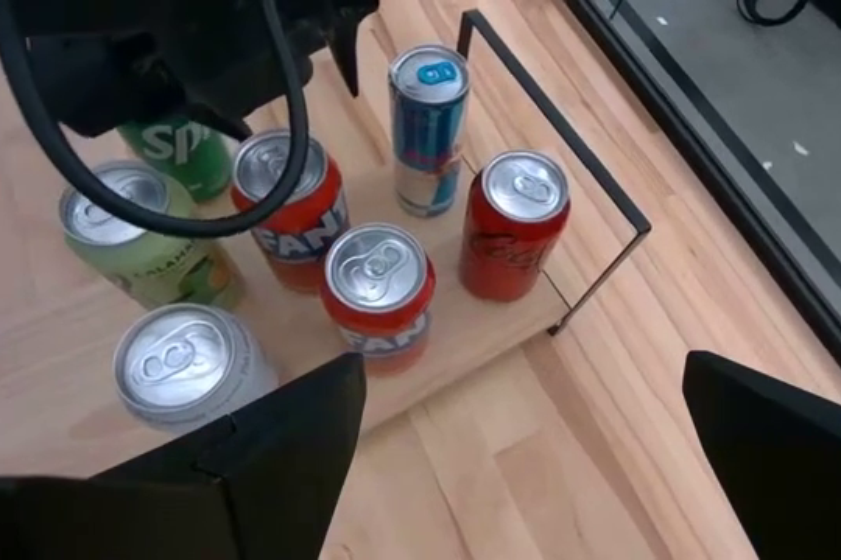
- how wide would u say the slim blue can is
- about 5.1 cm
- How far is the slim blue can from where the picture was taken?
- about 32.1 cm
- The slim blue can length?
- about 13.7 cm
